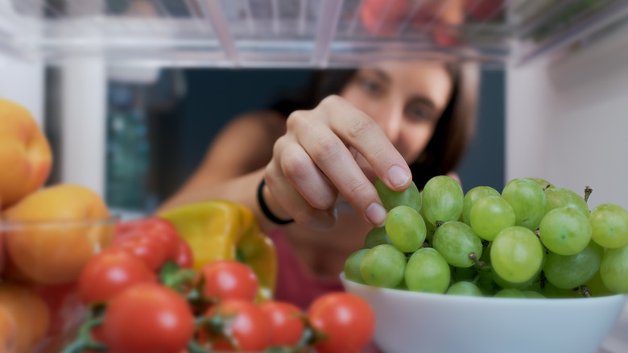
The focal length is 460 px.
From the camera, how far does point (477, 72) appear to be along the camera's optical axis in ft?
3.07

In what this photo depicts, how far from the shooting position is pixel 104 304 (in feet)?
0.75

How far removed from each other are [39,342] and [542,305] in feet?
1.03

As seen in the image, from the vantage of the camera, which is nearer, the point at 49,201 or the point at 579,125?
the point at 49,201

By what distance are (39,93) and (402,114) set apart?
2.30 ft

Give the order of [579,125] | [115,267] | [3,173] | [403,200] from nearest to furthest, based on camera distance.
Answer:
[115,267], [3,173], [403,200], [579,125]

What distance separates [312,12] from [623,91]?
0.43 metres

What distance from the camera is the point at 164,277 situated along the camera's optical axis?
1.03ft

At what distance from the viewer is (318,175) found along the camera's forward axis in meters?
0.47

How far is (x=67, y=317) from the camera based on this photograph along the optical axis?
30 centimetres

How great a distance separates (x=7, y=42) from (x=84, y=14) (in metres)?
0.14

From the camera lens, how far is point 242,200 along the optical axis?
2.52ft

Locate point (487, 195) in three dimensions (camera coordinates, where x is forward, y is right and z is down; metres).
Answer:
(0.39, 0.15, 0.02)

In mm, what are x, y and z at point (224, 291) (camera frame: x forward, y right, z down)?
(282, -56, 71)

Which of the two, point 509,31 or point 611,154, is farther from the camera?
point 509,31

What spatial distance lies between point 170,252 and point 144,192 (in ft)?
1.77

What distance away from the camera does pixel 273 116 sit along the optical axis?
813 mm

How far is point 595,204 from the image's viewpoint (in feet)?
1.44

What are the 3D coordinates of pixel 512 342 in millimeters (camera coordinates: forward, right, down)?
(293, 128, 107)

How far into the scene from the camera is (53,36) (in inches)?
29.5

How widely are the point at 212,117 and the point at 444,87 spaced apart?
0.49 meters

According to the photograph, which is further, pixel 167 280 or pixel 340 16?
pixel 340 16

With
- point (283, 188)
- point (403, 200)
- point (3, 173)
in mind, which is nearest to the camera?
point (3, 173)
